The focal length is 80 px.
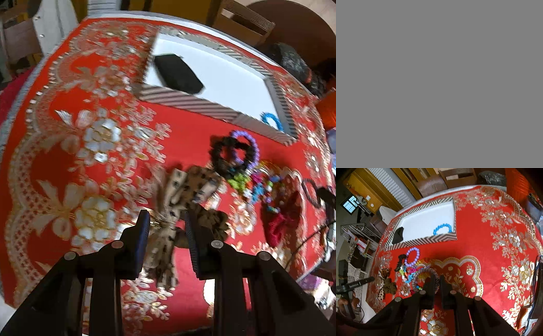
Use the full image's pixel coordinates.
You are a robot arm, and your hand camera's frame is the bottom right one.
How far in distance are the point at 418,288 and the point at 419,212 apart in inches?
14.73

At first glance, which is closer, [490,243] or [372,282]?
[490,243]

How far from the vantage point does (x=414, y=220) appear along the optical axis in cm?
36.9

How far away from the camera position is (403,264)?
25.6cm

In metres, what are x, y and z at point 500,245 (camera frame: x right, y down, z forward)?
(0.168, -0.028, 0.157)

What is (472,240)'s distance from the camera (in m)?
0.199

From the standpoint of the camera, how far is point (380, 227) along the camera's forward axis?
948 mm

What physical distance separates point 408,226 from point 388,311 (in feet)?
1.294

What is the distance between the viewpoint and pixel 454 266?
7.53 inches

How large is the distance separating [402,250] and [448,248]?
0.636 ft

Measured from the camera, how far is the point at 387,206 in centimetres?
84.5

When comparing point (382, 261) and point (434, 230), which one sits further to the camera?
point (382, 261)

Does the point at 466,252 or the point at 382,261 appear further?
the point at 382,261

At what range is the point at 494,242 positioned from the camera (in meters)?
0.168

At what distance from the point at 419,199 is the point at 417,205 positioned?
99mm

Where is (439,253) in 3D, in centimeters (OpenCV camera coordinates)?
(0.9, -0.8, 22.5)

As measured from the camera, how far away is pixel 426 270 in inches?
6.02
